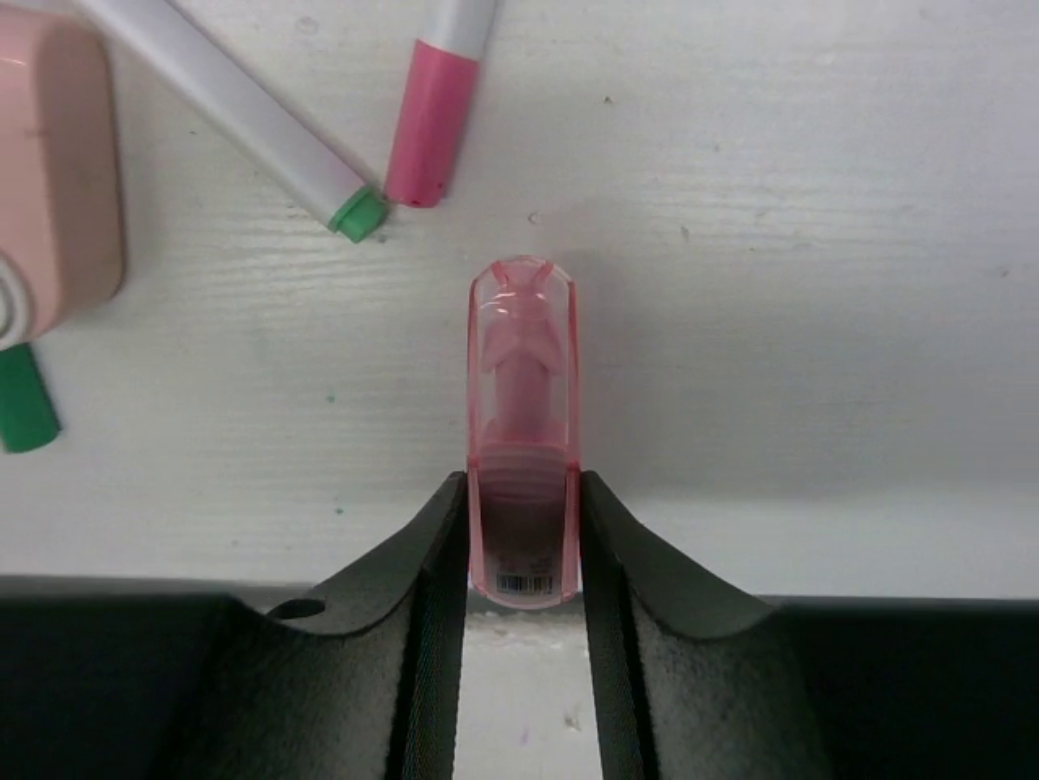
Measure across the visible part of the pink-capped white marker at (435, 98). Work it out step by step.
Real size ≈ 1.2 cm
Opposite edges: (406, 90), (468, 107)
Size in pixels = √((468 - 406)² + (107 - 90)²) = 64 px
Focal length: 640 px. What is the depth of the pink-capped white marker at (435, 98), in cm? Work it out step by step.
Depth = focal length × real size / size in pixels = 640 × 1.2 / 64 = 12.0 cm
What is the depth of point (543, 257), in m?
0.142
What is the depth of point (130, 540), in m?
0.188
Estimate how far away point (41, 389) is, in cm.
16.3
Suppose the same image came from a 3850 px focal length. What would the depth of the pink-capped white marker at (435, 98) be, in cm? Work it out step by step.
Depth = focal length × real size / size in pixels = 3850 × 1.2 / 64 = 72.2 cm
